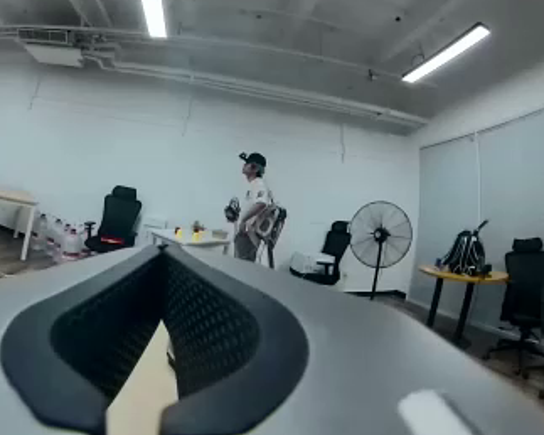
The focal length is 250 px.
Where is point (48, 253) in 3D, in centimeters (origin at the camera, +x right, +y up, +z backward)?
(-295.0, -76.2, -274.7)

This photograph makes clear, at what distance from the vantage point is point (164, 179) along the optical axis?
11.206 feet

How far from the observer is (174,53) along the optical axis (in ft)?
10.501

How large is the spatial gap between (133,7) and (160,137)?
6.663 feet

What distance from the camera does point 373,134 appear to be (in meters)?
4.516

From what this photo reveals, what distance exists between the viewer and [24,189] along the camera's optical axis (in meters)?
2.712

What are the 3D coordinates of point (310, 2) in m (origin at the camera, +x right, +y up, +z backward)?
(0.720, 2.531, -2.585)

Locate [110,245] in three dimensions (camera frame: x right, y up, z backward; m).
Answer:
(-1.847, -0.447, -2.710)

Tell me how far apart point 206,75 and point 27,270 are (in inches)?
131.29

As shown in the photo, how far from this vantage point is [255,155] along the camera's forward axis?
8.634 ft

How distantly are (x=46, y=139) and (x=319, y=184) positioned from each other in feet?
14.491

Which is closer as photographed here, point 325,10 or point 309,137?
point 325,10

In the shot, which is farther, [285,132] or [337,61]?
[285,132]

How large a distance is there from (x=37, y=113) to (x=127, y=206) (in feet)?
7.519

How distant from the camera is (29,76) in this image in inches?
97.56

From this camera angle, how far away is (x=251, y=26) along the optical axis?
3.202 m

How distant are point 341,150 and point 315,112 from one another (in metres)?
0.750

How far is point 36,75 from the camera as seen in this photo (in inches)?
99.22

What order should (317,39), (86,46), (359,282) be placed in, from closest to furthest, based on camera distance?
(86,46) → (317,39) → (359,282)

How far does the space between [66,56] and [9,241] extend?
9.854ft

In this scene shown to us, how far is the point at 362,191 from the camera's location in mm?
4454

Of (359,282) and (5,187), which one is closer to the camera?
(5,187)

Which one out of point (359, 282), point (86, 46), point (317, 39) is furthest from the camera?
point (359, 282)
